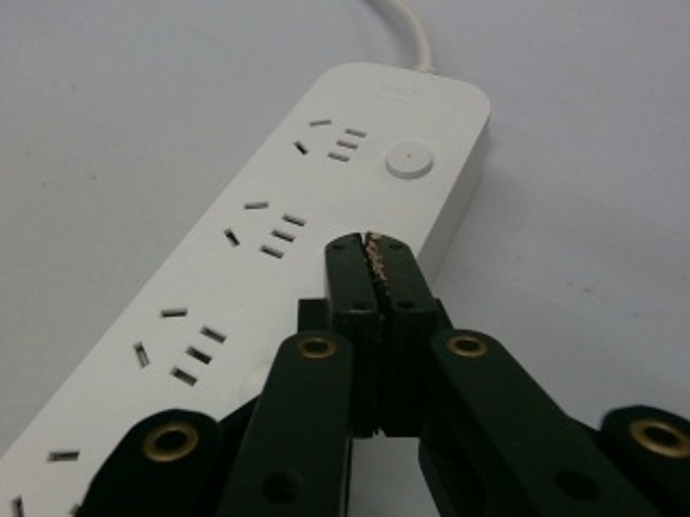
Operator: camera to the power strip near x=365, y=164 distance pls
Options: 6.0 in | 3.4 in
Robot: 6.0 in
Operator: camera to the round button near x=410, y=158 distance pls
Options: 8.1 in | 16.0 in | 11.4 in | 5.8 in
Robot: 5.8 in
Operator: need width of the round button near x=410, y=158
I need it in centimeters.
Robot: 1.4 cm
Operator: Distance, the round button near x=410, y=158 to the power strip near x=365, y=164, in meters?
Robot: 0.015 m
